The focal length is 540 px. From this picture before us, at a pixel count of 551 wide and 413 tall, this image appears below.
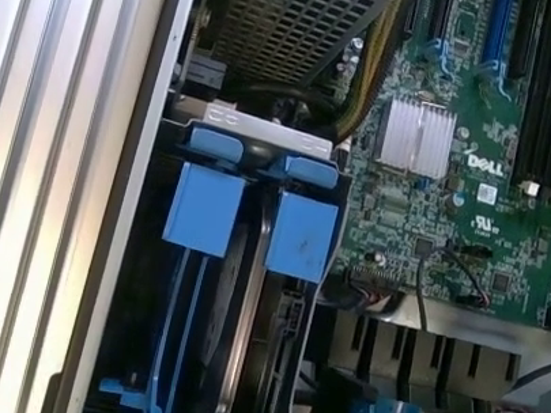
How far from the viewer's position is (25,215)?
0.984 feet

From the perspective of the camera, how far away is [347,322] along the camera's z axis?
0.798ft

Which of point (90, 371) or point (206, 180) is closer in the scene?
point (90, 371)

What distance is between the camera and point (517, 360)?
0.867 ft

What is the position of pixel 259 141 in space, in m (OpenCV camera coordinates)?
(-0.006, -0.021, 0.177)

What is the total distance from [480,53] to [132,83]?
0.733 feet

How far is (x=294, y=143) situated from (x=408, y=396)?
5.39 inches

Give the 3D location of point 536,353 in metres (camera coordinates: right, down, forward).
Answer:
(0.175, 0.100, 0.369)

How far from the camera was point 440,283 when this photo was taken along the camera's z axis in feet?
1.11

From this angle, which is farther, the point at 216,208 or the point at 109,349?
the point at 109,349

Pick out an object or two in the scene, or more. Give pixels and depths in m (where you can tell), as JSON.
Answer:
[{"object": "blue flat cable", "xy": [372, 412]}, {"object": "disk", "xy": [304, 235], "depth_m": 0.175}]

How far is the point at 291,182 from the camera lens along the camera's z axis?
17.9 centimetres

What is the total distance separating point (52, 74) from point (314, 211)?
0.21 m

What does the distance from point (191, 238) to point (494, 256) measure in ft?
0.82

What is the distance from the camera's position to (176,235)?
0.17m

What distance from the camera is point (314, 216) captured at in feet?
0.58

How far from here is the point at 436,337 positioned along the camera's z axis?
253mm

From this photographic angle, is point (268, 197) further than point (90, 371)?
Yes
